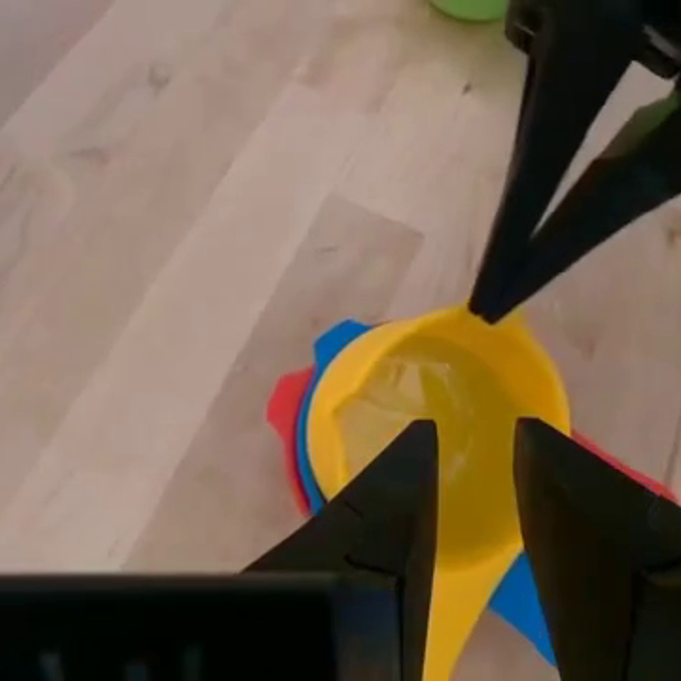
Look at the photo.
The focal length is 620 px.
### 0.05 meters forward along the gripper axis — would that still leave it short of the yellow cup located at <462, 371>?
Yep

